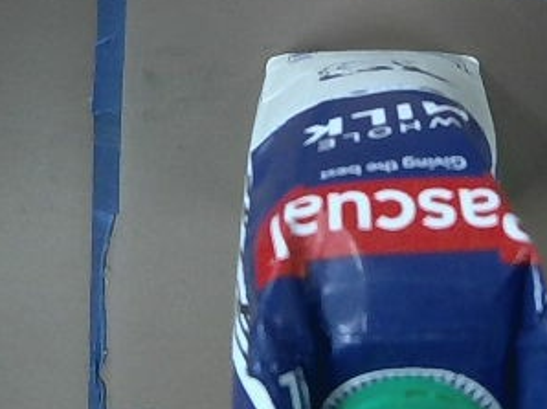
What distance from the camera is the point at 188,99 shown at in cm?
30.9

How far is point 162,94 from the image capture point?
30.9cm

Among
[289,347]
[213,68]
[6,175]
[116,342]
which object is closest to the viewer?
[289,347]

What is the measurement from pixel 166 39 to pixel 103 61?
0.079ft

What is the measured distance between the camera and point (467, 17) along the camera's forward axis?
287mm

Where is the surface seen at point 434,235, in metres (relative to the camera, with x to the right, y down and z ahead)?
(0.027, 0.005, 0.142)

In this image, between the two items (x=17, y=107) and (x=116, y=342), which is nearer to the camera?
(x=17, y=107)

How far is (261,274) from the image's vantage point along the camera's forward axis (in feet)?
0.471

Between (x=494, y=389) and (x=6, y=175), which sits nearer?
(x=494, y=389)

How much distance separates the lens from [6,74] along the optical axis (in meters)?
0.312

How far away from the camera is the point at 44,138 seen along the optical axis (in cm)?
32.0

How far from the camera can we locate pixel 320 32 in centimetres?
29.5

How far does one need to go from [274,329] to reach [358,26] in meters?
0.179

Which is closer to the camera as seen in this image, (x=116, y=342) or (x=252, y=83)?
(x=252, y=83)

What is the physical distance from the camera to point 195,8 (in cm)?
29.5

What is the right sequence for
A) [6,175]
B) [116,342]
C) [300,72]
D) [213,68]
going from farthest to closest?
[116,342] → [6,175] → [213,68] → [300,72]

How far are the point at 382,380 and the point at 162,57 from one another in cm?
19.3

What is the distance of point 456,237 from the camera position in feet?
0.465

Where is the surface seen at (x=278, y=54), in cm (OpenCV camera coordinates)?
(0.1, -5.3, 29.9)

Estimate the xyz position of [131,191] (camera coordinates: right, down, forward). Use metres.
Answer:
(-0.053, -0.005, 0.326)

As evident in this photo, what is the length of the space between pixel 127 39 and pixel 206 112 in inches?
1.49

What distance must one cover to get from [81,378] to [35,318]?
0.032 m

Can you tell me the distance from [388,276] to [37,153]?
0.698 ft
